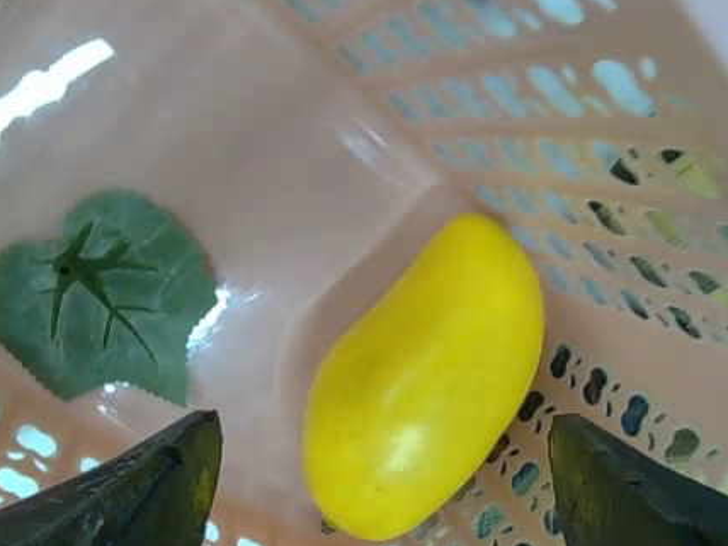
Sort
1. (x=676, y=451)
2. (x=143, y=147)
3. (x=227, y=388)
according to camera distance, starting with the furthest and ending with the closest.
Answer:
(x=227, y=388) → (x=143, y=147) → (x=676, y=451)

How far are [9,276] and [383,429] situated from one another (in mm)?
136

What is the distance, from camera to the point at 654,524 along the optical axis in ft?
0.278

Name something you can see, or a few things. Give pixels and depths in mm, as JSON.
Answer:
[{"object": "pink basket", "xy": [352, 67], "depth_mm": 227}, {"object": "yellow fruit", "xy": [424, 373], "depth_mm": 218}]

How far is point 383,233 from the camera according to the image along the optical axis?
0.839 feet

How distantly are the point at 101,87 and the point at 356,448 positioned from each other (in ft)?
0.461

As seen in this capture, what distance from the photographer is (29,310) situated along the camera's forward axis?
23.4 centimetres

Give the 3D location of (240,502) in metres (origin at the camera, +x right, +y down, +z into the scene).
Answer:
(-0.051, 0.094, 0.270)

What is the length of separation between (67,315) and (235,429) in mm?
75

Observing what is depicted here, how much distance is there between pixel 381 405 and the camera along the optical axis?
212mm

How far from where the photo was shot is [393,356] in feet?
0.714

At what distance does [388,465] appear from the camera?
21.6cm

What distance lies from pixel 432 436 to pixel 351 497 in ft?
0.112

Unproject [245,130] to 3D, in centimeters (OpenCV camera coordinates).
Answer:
(-4.0, -4.8, 23.4)

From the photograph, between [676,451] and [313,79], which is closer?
[676,451]

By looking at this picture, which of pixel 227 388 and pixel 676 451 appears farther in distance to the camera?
pixel 227 388

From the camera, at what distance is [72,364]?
243mm

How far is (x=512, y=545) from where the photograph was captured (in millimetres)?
227
